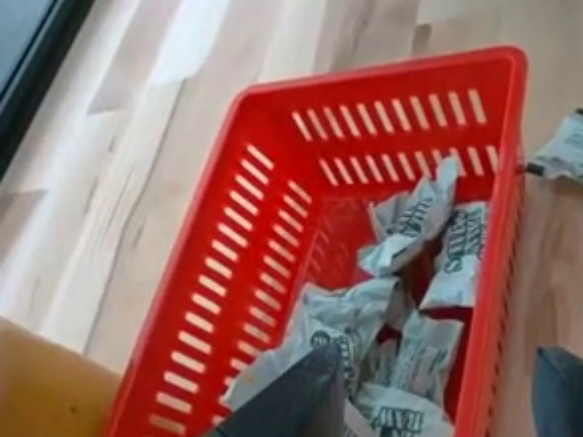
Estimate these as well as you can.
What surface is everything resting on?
A light wooden surface
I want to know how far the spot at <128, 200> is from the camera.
From the viewpoint of this photo, the spot at <128, 200> is 35.4 centimeters away.
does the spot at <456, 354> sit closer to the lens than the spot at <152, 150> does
Yes
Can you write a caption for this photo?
A red plastic basket holds several white printed packets on a wooden surface.
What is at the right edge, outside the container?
It is a small white packet with dark printing.
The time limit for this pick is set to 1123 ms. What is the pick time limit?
1123 ms
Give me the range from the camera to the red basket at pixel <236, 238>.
The red basket at pixel <236, 238> appears at a camera distance of 24.2 centimeters.
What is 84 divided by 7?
12
